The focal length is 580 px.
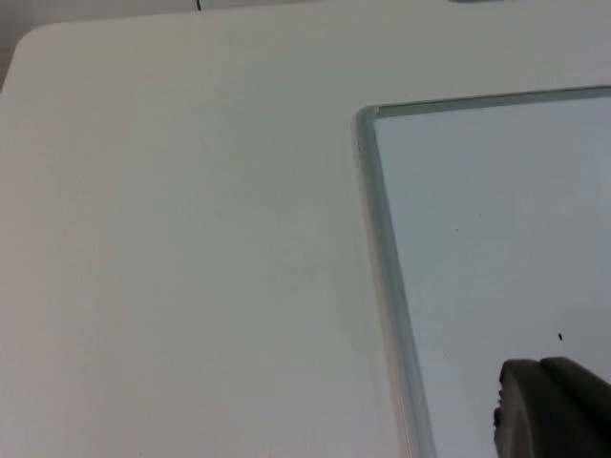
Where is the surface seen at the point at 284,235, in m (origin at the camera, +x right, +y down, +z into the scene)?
(-0.022, -0.004, 0.499)

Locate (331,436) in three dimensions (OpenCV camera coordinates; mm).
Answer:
(15, 133, 397)

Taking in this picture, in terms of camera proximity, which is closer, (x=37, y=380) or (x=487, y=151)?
(x=37, y=380)

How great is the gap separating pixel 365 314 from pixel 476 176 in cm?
17.6

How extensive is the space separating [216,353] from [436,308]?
6.72 inches

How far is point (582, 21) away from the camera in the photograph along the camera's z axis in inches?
26.37

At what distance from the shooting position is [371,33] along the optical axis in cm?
66.6

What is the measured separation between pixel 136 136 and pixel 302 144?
16.3cm

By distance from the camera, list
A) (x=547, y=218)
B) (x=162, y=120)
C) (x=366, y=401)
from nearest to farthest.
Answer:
(x=366, y=401)
(x=547, y=218)
(x=162, y=120)

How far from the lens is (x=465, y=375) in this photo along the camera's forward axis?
0.42 metres

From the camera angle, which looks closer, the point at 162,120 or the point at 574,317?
the point at 574,317

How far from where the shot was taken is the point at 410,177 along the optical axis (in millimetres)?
532

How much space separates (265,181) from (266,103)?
107 millimetres

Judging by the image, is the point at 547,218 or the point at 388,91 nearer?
the point at 547,218

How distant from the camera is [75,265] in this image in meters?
0.48

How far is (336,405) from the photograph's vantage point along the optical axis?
410 mm

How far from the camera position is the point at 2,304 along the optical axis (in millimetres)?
463

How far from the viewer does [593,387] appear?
10.4 centimetres

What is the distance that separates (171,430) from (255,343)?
0.08 metres

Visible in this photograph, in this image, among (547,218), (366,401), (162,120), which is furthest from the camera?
(162,120)

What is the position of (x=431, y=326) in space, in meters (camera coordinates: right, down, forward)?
(0.093, 0.066, 0.443)

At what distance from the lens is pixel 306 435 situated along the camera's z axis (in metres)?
0.40

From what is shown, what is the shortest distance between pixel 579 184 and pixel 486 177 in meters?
0.08
